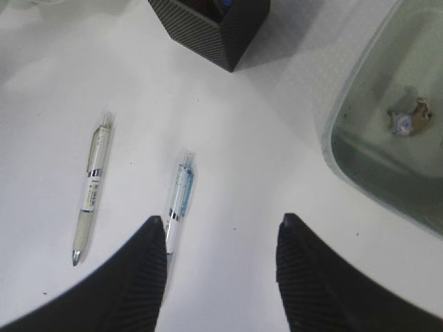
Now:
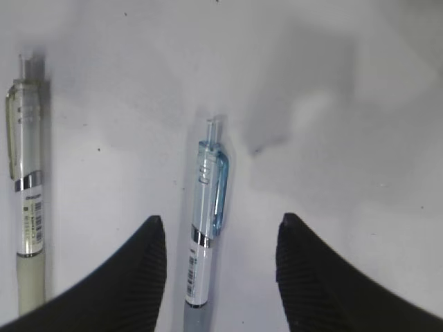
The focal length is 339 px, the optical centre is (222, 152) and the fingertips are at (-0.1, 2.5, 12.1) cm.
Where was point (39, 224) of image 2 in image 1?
[94, 196]
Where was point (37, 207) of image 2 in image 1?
[96, 187]
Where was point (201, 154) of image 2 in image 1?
[179, 170]
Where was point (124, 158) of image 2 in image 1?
[142, 169]
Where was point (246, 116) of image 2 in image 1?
[205, 153]
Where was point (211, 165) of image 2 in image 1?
[183, 176]
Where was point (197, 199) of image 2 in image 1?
[174, 193]
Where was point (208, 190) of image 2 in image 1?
[180, 189]
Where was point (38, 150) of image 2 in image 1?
[102, 159]
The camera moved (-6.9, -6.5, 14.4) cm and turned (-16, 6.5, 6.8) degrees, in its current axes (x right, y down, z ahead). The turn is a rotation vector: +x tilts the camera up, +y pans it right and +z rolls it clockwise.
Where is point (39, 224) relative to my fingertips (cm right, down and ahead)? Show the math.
Same point in image 1: (94, 196)
Lens distortion: small
Without the rotation = (94, 196) rotated by (16, -6.5, -6.8) degrees = (49, 119)
Disparity in y = 119 - 224 = -105 px
Pixels from centre = 119 - 152 = -33 px
Depth = (focal length · move down - pixels from centre · move ahead) / disparity = (339 · (-6.5) - (-33) · 14.4) / (-105) = (-2203.5 - (-475.2)) / (-105) = -1728.3 / (-105) = 16.5 cm
Right of the camera = (x - centre x) · depth / focal length = (39 - 222) · 16.5 / 339 = -8.9 cm
Down from the camera = (y - centre y) · depth / focal length = (224 - 152) · 16.5 / 339 = 3.5 cm
From the fingertips = (right, down, depth) - fingertips = (-8.9, 3.5, 16.5) - (-0.1, 2.5, 12.1) = (-8.8, 1.0, 4.4) cm
Is that point where the fingertips would close? no
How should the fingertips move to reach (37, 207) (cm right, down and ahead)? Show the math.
Same point in image 1: (96, 187)
Lens distortion: small
Without the rotation = (96, 187) rotated by (16, -6.5, -6.8) degrees = (49, 109)
Disparity in y = 109 - 207 = -98 px
Pixels from centre = 109 - 152 = -43 px
Depth = (focal length · move down - pixels from centre · move ahead) / disparity = (339 · (-6.5) - (-43) · 14.4) / (-98) = (-2203.5 - (-619.2)) / (-98) = -1584.3 / (-98) = 16.2 cm
Right of the camera = (x - centre x) · depth / focal length = (37 - 222) · 16.2 / 339 = -8.8 cm
Down from the camera = (y - centre y) · depth / focal length = (207 - 152) · 16.2 / 339 = 2.6 cm
From the fingertips = (right, down, depth) - fingertips = (-8.8, 2.6, 16.2) - (-0.1, 2.5, 12.1) = (-8.7, 0.1, 4.1) cm
Is that point where the fingertips would close? no
